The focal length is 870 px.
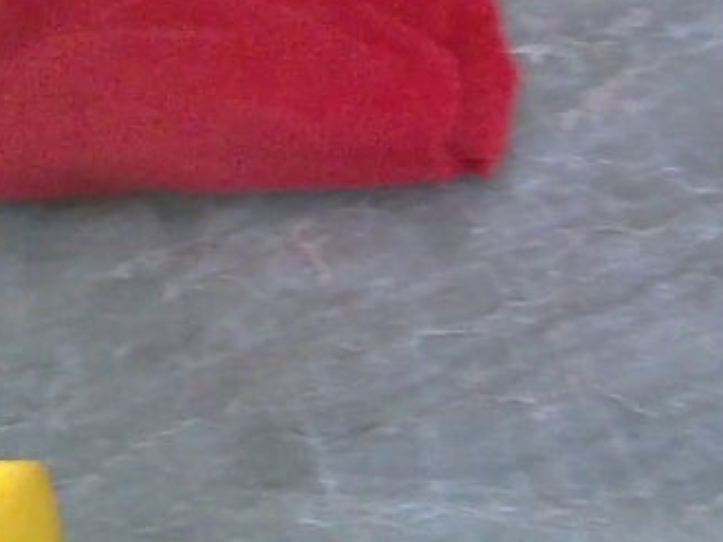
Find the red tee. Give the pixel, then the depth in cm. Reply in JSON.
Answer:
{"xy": [133, 18], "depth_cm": 28.8}

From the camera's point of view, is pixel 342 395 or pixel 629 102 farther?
pixel 629 102

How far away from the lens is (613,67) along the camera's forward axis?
0.297 metres

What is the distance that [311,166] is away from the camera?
26.8cm

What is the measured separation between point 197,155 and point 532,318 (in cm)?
11.3

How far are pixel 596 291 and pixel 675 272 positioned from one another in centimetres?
2.5

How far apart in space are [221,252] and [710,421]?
15.6cm

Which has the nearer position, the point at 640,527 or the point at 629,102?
the point at 640,527

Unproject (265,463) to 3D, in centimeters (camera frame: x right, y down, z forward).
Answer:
(-2.6, 5.2, 24.8)

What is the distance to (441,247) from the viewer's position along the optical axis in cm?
27.2

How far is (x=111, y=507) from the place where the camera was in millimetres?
249

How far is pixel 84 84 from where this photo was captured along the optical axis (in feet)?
0.912

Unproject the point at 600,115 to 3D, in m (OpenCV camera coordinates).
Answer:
(0.082, -0.053, 0.288)

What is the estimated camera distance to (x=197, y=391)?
10.30 inches

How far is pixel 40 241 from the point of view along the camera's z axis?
0.296 m

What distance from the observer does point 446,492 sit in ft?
0.777

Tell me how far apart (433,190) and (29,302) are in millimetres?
132

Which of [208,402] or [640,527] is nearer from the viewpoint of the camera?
[640,527]
